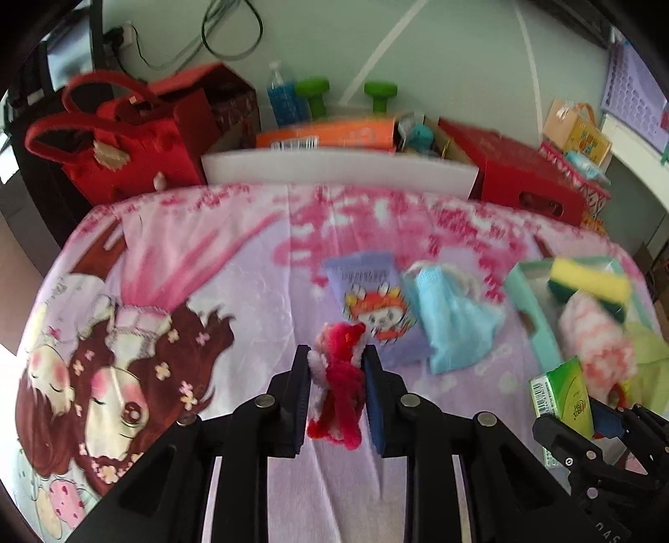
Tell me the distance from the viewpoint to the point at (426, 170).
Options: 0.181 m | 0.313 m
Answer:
0.313 m
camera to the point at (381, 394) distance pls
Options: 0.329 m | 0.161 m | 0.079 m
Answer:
0.079 m
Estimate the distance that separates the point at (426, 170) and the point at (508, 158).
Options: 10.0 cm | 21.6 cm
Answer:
21.6 cm
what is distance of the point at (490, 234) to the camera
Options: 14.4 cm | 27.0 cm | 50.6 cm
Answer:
27.0 cm
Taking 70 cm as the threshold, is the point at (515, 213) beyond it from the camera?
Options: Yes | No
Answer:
No
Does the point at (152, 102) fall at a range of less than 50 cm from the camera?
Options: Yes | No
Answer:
Yes
